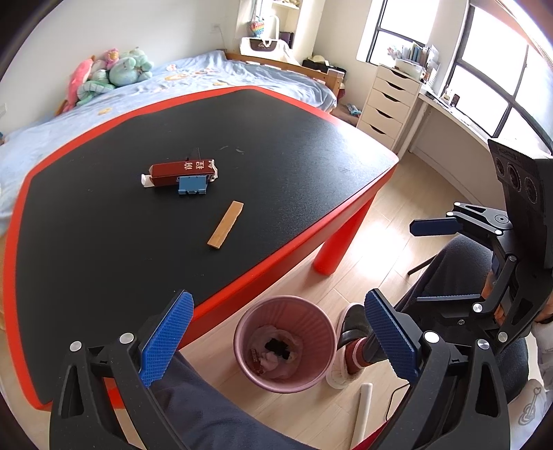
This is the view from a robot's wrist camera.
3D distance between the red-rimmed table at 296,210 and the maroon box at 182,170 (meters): 0.138
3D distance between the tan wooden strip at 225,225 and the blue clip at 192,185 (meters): 0.066
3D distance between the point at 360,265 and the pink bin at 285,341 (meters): 0.418
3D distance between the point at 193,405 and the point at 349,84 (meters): 2.500
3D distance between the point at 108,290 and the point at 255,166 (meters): 0.227
